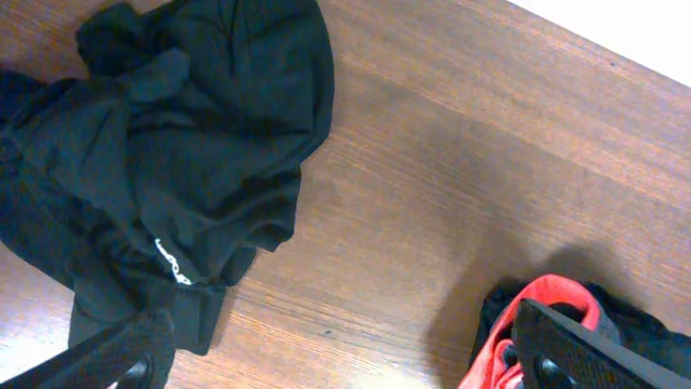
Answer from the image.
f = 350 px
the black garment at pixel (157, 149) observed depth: 26 cm
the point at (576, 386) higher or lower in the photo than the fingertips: Lower
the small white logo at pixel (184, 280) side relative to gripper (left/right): Left
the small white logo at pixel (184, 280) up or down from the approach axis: Down
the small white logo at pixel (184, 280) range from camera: 29 cm
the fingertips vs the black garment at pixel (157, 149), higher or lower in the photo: Lower
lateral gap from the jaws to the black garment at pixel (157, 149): 14 cm left
